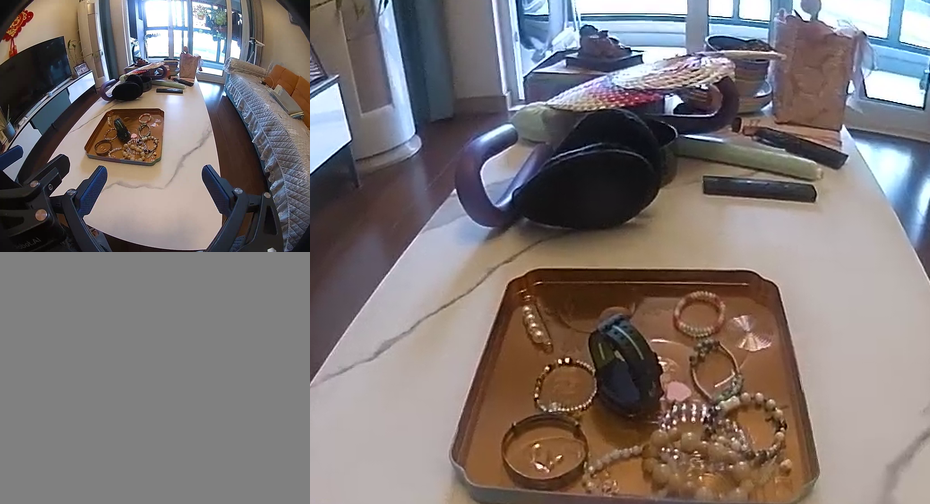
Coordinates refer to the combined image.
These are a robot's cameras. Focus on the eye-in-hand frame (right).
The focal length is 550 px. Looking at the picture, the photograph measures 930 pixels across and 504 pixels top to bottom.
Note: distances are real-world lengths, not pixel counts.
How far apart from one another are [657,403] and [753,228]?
11.79 inches

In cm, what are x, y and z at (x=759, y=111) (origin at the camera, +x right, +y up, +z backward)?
(26.0, 26.9, -99.0)

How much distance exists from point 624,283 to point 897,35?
3.214 metres

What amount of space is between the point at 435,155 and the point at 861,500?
6.289 feet

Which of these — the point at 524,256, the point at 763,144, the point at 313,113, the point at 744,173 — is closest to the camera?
the point at 524,256

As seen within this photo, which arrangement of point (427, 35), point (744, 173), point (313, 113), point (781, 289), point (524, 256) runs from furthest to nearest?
point (427, 35) > point (313, 113) > point (744, 173) > point (524, 256) > point (781, 289)

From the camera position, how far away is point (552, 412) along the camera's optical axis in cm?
39.6

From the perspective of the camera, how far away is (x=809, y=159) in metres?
0.807

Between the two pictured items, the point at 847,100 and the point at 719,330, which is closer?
the point at 719,330

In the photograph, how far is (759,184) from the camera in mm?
701

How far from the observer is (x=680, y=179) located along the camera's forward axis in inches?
29.07

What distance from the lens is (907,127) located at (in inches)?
84.82

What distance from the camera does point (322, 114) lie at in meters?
1.513

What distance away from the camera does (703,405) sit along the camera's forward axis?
0.398 meters

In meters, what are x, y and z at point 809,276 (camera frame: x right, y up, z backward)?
(0.197, -0.020, -0.552)

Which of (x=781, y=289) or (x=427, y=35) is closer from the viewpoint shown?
(x=781, y=289)

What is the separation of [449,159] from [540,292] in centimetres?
153.0

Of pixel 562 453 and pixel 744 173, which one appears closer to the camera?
pixel 562 453

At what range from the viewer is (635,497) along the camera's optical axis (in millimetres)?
319

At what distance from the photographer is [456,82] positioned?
2.254 m

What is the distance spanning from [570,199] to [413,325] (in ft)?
0.674

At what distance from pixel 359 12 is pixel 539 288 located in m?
1.576

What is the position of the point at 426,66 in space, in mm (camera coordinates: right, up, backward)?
(-776, 796, -2108)
